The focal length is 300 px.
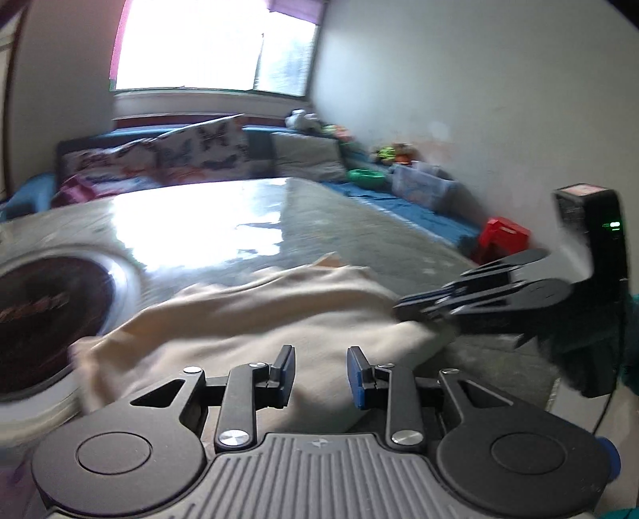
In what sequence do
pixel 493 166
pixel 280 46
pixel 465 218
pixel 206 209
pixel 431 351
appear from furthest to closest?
pixel 280 46
pixel 465 218
pixel 493 166
pixel 206 209
pixel 431 351

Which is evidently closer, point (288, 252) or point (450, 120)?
point (288, 252)

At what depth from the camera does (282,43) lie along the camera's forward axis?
2352 mm

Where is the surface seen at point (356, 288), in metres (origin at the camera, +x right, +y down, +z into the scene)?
(0.030, 0.008, 0.256)

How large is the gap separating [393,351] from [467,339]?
0.126m

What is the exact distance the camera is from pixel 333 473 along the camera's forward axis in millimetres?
47

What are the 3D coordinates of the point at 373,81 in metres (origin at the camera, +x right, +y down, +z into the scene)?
(0.470, -1.797, 2.233)

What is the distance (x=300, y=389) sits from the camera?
0.543ft

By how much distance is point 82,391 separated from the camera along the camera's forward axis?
14.7 cm

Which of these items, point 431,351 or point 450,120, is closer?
point 431,351

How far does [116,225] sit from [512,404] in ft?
1.601

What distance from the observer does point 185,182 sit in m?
1.615

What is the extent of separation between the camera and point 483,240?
5.389 feet

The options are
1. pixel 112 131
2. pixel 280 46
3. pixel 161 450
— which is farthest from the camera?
pixel 280 46

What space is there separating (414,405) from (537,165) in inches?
83.91

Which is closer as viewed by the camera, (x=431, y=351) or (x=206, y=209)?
(x=431, y=351)

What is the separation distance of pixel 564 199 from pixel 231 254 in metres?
0.345

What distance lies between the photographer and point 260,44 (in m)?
2.234

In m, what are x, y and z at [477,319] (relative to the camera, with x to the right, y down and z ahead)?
(0.103, 0.027, 0.177)

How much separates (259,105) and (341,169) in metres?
1.156

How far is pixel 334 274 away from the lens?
0.921 feet

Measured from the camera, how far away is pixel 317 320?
0.750ft

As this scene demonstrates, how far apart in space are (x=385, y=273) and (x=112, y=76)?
6.750 feet
